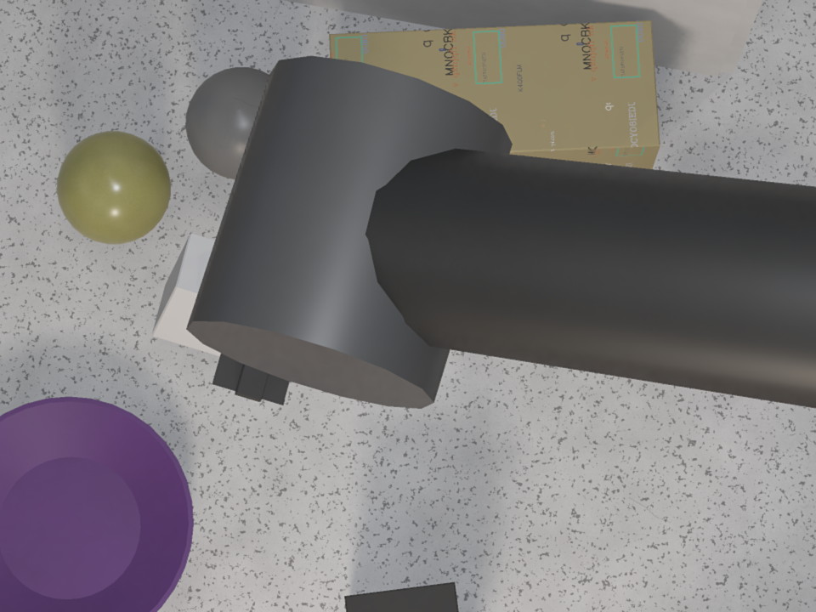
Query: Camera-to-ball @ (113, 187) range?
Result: 1.37 m
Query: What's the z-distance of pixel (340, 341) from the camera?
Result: 0.95 m
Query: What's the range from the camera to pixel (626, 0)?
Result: 1.35 m
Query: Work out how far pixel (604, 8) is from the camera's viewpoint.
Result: 1.37 m
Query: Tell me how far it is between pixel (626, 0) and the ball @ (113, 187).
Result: 0.31 m
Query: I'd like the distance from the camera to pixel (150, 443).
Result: 1.38 m
